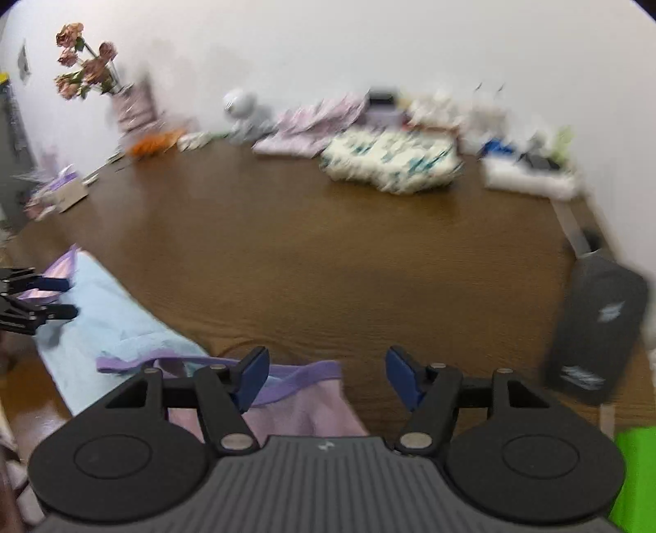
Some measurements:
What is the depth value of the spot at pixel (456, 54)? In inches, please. That's 15.9 inches.
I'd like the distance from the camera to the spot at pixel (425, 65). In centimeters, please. Maybe 44.8 centimeters.
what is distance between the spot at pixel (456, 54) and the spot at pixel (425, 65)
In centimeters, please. They're about 6.7 centimeters apart.
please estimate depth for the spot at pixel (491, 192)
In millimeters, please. Approximately 361 millimeters.
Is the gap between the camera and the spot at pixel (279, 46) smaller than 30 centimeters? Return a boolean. false
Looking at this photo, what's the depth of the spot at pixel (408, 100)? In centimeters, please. I'd estimate 49.7 centimeters.
